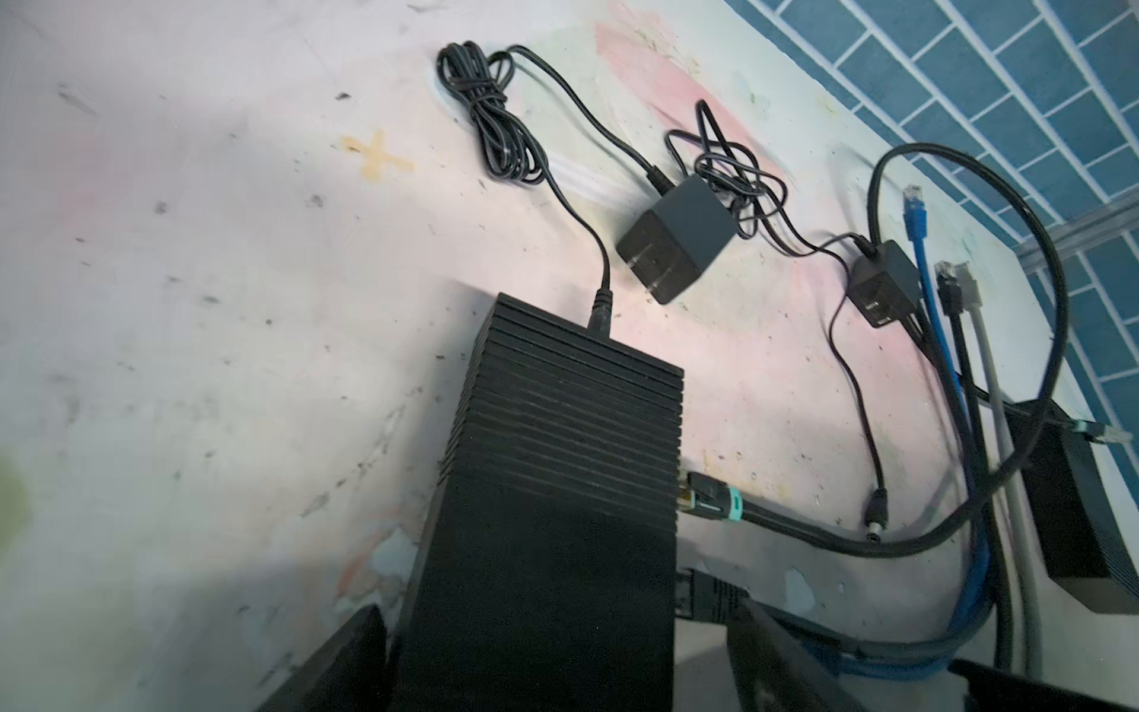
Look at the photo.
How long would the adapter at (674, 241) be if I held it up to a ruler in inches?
2.1 in.
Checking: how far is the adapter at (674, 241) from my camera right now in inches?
6.5 in.
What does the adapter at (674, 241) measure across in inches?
1.3 in.
